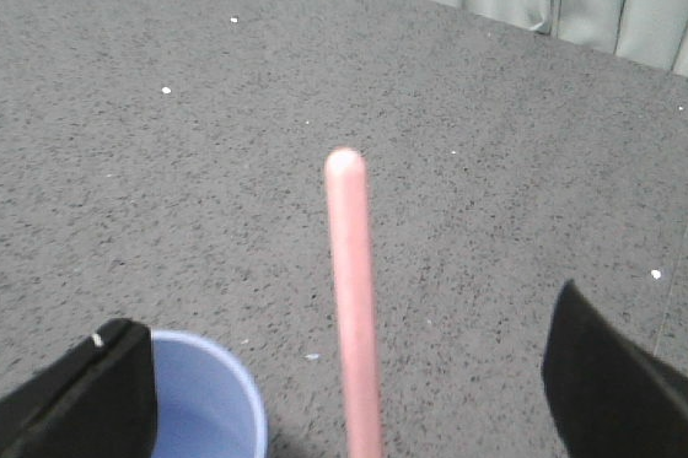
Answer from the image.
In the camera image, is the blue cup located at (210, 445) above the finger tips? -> no
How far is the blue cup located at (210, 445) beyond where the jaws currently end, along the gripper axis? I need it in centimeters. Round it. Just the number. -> 9
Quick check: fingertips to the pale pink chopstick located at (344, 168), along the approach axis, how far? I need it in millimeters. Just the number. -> 17
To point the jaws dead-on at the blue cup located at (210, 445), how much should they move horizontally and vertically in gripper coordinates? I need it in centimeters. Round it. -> left: 5; down: 11
